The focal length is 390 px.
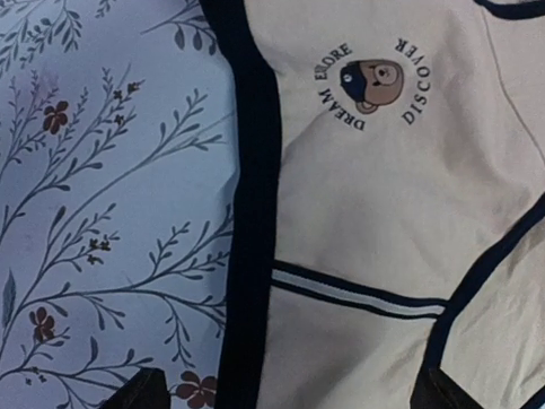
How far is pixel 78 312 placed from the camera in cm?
14.2

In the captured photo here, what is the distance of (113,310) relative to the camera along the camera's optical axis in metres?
0.141

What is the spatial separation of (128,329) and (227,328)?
0.139ft

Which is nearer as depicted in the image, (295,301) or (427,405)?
(427,405)

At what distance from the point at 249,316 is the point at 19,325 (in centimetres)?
11.2

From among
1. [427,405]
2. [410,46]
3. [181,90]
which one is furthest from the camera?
[181,90]

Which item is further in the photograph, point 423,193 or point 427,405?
point 423,193

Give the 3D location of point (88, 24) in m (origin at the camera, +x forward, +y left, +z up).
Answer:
(0.142, 0.081, 0.078)

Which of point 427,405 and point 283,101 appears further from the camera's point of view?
point 283,101

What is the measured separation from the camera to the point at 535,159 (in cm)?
12.2

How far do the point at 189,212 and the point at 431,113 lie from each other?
0.095m

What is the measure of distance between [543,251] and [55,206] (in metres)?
0.197

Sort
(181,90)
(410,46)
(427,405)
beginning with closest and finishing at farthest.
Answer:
(427,405), (410,46), (181,90)

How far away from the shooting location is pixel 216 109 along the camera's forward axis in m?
0.136

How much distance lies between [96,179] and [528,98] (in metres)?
0.173

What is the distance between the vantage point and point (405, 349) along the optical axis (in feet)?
0.423

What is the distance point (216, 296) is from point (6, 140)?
0.120m

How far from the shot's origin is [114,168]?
14.0 centimetres

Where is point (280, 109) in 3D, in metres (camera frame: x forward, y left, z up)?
(0.131, -0.003, 0.033)

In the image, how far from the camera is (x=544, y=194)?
0.383 feet

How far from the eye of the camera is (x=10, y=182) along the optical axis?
146 millimetres

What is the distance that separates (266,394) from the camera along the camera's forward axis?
13.1 cm

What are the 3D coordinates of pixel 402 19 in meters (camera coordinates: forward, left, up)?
(0.109, -0.041, 0.059)
